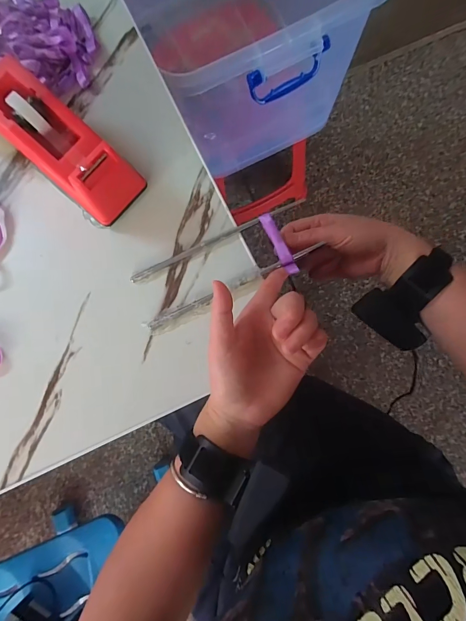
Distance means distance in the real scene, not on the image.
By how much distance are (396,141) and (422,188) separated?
0.170 meters

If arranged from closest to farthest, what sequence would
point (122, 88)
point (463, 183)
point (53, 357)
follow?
point (53, 357), point (122, 88), point (463, 183)

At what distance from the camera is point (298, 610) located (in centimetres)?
20.9

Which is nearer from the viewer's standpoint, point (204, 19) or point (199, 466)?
point (199, 466)

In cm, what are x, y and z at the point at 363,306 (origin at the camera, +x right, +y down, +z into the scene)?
(13.6, -0.4, 36.0)

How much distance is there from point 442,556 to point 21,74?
47.0 cm

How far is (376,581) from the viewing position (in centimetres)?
20.0

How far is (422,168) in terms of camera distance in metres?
1.039

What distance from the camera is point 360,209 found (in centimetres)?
104.7

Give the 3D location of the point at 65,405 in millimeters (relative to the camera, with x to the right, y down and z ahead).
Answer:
(-157, 89, 323)

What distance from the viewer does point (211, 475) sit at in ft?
0.892

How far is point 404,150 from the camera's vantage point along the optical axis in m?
1.055

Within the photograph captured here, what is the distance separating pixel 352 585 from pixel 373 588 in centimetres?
1.2

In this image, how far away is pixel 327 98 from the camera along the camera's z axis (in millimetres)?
601

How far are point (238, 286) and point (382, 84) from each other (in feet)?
3.719

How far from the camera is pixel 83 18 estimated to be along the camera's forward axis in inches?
14.92

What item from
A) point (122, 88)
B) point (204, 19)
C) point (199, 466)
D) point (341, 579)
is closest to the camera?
point (341, 579)

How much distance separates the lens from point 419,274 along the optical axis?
32.3 cm

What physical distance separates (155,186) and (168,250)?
71 millimetres

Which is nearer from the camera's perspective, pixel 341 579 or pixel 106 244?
pixel 341 579

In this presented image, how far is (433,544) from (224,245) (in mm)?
270

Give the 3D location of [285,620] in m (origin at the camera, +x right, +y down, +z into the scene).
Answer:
(0.032, 0.186, 0.206)

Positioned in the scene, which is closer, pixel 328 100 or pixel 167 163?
pixel 167 163
